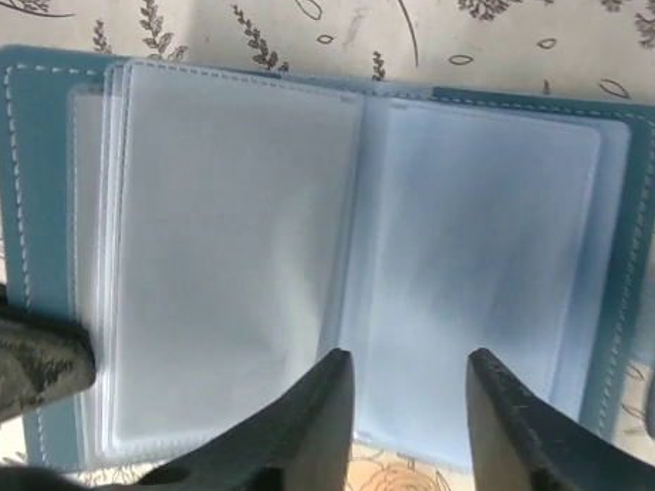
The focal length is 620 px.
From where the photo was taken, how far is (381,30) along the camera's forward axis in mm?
162

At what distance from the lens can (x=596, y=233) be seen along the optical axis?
137mm

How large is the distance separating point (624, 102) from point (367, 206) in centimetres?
6.7

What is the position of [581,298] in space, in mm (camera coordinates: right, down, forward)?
(61, 13, 140)

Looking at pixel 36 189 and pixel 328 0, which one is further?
pixel 328 0

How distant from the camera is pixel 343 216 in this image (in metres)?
0.160

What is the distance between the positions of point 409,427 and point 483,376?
58 mm

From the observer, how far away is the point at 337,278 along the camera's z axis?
6.46 inches

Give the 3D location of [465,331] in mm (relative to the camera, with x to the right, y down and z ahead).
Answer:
(36, 22, 155)

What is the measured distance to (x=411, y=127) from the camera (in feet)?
0.501

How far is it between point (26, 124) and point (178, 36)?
0.070 meters

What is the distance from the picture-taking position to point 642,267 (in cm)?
13.7

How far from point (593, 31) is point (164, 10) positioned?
0.389 feet

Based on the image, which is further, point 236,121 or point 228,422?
point 228,422

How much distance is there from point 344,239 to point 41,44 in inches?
4.64

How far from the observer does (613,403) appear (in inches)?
5.71

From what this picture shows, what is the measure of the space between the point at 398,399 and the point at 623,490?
0.358 ft

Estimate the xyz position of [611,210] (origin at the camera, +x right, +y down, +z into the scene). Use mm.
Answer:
(65, -8, 134)

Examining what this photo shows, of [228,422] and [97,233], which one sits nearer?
[97,233]

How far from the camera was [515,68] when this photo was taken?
15.0cm

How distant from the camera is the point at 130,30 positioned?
19.2 centimetres
